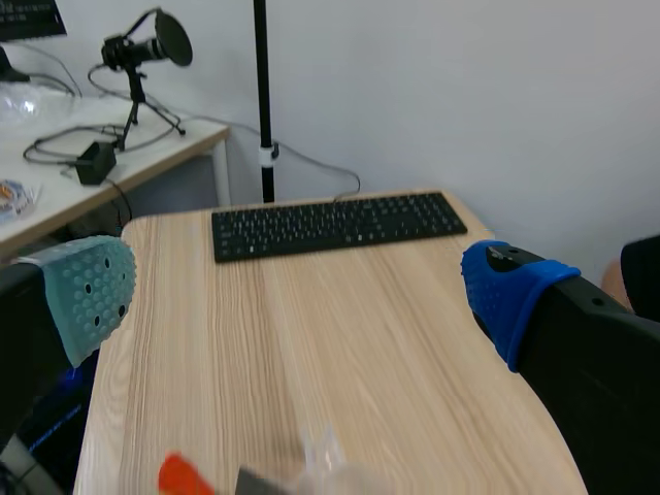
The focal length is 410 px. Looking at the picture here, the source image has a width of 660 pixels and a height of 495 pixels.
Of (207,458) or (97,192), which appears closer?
(207,458)

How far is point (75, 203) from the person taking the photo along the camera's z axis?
0.69 meters

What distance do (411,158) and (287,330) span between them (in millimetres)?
446

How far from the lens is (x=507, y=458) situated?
1.264 feet

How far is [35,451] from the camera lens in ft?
2.45

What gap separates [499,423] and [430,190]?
1.534ft

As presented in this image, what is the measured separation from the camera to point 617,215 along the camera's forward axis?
0.66 metres

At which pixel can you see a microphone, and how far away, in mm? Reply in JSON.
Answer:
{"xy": [145, 51], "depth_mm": 748}

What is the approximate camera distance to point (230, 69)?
0.86 metres

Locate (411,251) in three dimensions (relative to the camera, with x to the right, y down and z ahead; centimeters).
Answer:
(11.9, 0.9, 63.7)

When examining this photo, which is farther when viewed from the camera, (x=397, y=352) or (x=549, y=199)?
(x=549, y=199)

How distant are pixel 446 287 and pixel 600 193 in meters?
0.32

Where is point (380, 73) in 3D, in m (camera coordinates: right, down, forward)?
(0.078, -0.308, 0.722)

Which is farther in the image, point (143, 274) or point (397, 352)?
point (143, 274)

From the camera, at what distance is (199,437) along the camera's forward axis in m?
0.39

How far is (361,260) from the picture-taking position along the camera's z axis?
2.004ft

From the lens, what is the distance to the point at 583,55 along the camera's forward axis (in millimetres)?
573

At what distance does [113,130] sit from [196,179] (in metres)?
0.21
